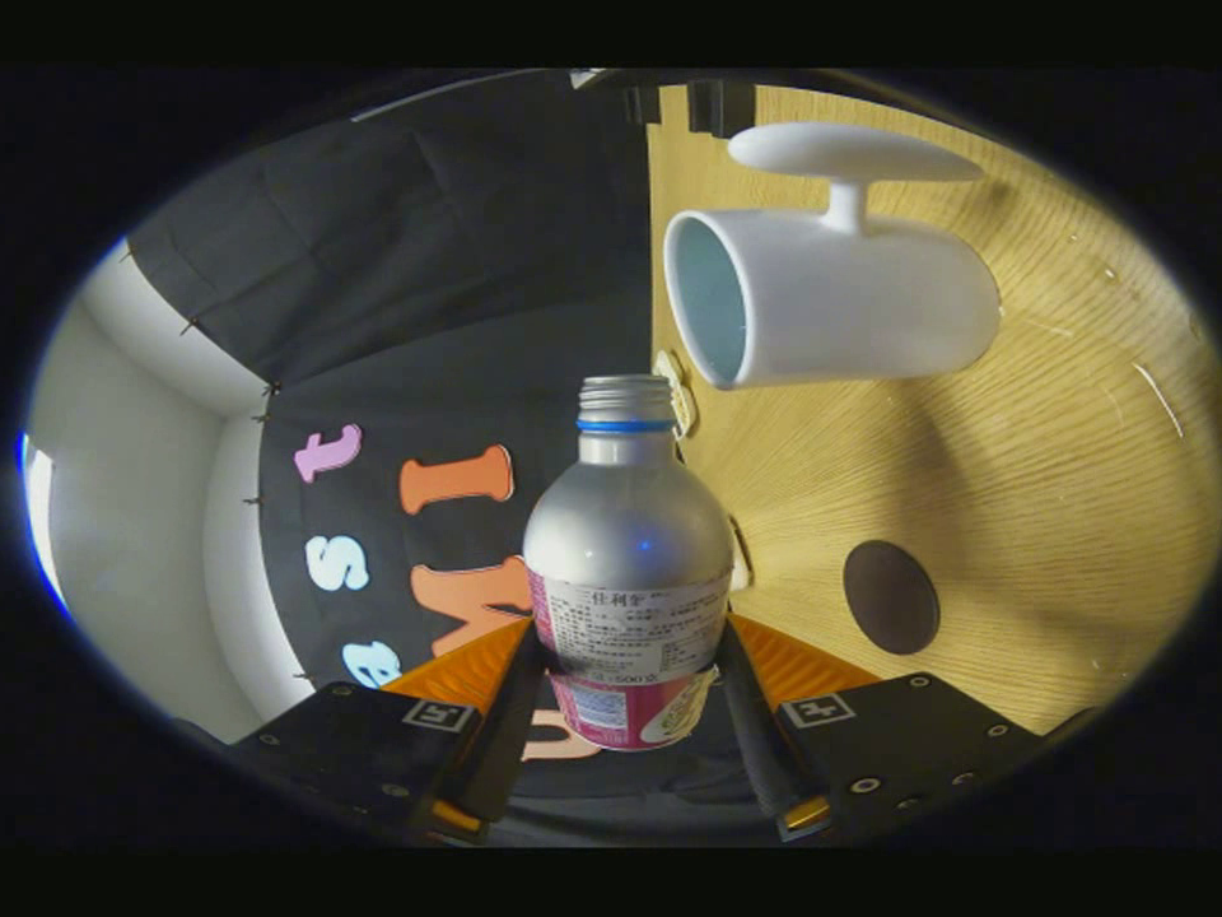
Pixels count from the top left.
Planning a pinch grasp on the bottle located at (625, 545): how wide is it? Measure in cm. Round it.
I'd say 6 cm.

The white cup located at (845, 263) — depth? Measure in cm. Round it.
Maybe 8 cm.

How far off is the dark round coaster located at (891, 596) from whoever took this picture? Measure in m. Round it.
The dark round coaster located at (891, 596) sits about 0.21 m away.

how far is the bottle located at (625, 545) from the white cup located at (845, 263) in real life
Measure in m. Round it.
I'd say 0.10 m.

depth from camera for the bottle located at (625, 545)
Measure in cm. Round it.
10 cm, roughly.

